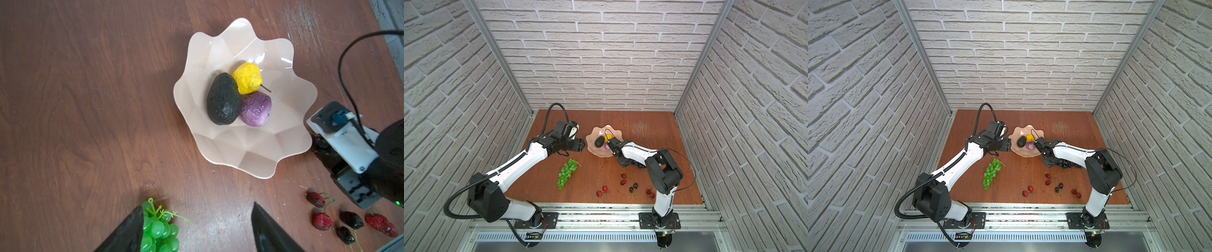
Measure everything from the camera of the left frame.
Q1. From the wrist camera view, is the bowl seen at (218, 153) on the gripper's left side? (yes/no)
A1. no

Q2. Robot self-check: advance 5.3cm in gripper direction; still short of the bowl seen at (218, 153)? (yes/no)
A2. yes

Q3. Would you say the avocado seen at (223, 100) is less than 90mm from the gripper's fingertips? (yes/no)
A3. no

